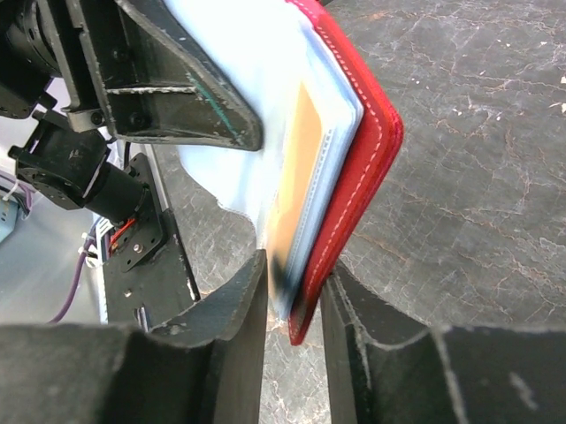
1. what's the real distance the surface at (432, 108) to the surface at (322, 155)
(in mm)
273
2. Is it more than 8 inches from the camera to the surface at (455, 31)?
yep
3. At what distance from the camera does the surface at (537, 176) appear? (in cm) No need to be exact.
25
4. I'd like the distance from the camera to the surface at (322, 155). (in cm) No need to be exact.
9
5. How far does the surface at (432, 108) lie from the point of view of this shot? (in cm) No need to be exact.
33
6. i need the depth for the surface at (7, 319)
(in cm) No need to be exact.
57
